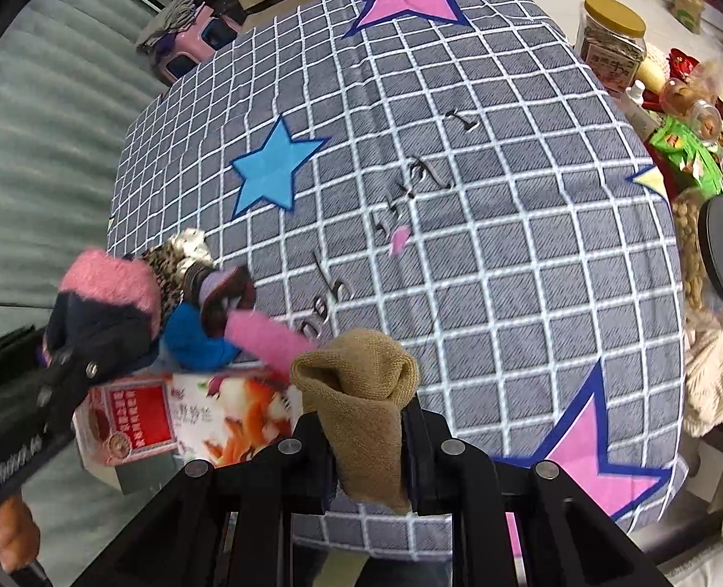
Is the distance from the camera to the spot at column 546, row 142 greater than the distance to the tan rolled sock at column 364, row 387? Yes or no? Yes.
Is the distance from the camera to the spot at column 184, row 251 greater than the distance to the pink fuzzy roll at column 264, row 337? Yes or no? Yes.
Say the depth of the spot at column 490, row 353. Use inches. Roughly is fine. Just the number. 8
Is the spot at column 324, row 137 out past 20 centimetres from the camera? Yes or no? Yes.
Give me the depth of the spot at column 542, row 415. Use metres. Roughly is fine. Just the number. 0.19
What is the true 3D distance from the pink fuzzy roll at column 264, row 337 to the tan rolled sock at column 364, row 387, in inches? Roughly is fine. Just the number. 6
